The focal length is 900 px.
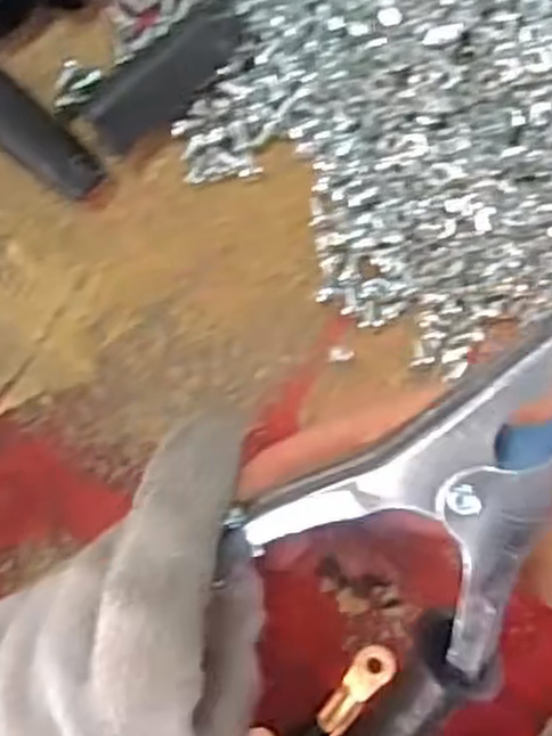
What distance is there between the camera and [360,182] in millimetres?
323

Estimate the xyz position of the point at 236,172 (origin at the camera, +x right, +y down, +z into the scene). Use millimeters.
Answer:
(-14, -68, 321)

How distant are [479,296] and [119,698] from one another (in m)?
0.203

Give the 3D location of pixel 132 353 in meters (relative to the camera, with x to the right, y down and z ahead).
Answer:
(-0.051, -0.005, 0.324)

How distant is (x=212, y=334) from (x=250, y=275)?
0.025 meters

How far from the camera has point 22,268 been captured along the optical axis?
12.51 inches

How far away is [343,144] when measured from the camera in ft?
1.051

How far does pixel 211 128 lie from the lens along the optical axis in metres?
0.321

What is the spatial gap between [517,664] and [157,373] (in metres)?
0.180

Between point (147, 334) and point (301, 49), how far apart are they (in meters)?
0.112

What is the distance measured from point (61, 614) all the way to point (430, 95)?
0.692 ft

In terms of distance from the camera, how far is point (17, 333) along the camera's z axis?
31.7cm

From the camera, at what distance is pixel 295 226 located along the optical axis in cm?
32.5

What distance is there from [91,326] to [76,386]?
2.2 centimetres

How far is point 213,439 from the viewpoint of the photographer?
0.212 metres

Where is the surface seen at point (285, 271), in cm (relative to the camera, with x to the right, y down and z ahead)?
(0.4, -3.5, 32.8)

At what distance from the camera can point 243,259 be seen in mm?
326

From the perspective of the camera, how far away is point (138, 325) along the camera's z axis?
32.2cm
